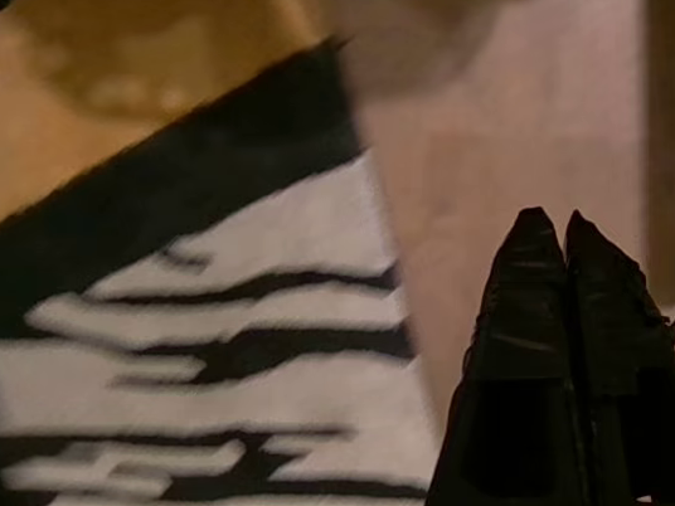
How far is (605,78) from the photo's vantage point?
532mm

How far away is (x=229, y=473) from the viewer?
0.861m

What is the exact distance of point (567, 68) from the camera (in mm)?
537

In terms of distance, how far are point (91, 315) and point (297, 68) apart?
333 millimetres

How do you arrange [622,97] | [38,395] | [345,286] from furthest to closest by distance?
[38,395] > [345,286] > [622,97]

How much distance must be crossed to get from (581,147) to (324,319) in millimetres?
270

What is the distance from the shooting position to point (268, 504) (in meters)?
0.871

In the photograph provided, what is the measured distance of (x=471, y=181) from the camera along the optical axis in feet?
1.983

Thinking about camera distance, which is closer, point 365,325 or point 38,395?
point 365,325

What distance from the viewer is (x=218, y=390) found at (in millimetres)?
796

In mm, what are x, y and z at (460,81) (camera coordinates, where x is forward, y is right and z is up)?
(565, 86, 119)

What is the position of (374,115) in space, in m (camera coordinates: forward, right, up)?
(0.598, 0.029, 0.099)

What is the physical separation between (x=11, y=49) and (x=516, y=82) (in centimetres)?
37.7

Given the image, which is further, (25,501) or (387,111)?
(25,501)

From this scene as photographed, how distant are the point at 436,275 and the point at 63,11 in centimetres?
33.2

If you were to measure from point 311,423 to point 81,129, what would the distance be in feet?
1.072

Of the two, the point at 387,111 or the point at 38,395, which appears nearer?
the point at 387,111

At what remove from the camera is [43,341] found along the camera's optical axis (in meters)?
0.830

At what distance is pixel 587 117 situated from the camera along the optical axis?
21.69 inches

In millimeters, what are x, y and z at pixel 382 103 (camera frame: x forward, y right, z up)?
(592, 34, 107)

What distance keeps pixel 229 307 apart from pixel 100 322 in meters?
0.137

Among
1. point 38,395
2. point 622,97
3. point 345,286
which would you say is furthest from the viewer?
point 38,395

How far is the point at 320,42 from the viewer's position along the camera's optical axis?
58.1 cm
